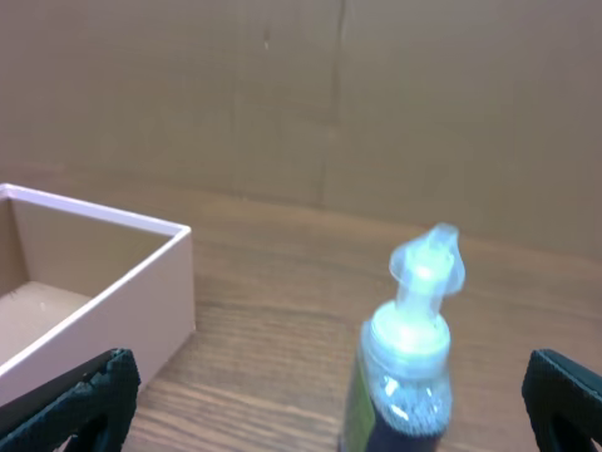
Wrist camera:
Question: Report the depth value at the surface at [178, 320].
(a) 0.609 m
(b) 0.188 m
(c) 0.338 m
Answer: c

Question: Please give distance of the surface at [506, 220] from the surface at [270, 337].
(a) 0.238 m
(b) 0.398 m
Answer: b

Question: The surface at [443, 26] is how far from the surface at [202, 217]?
(a) 0.721 m
(b) 0.402 m
Answer: b

